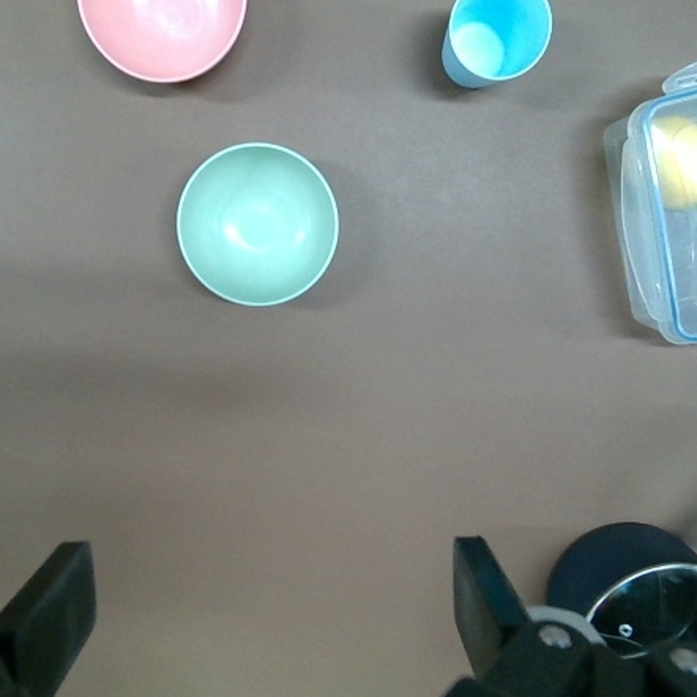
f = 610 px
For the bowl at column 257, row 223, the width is 139 millimetres.
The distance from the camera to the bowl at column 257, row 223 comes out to 555 millimetres.
